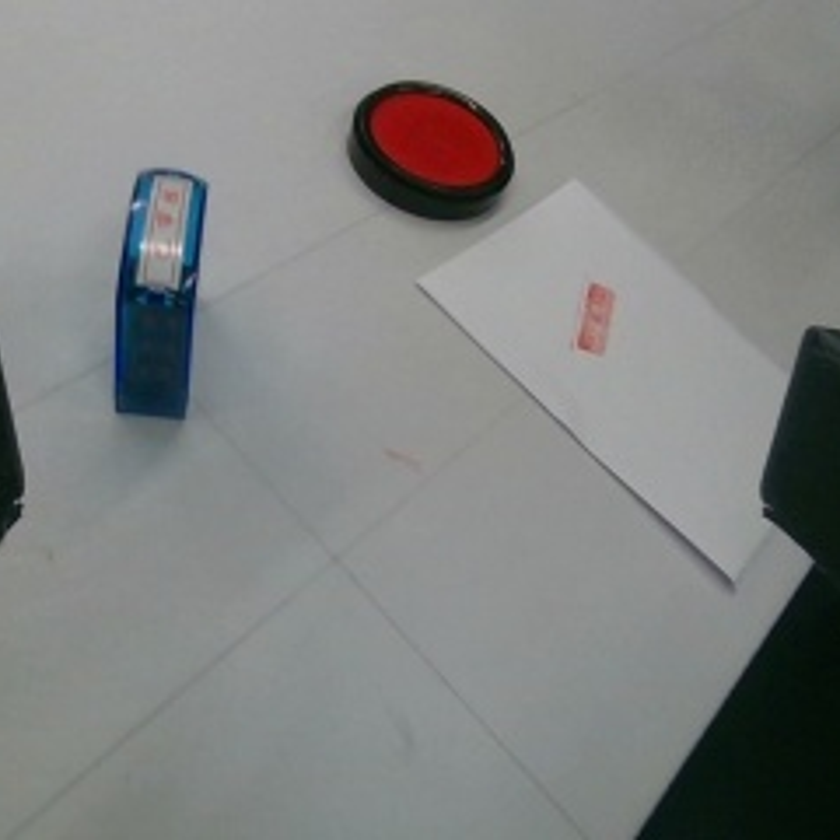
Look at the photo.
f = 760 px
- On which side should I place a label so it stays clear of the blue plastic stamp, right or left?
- right
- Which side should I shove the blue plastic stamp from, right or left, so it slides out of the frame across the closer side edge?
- right
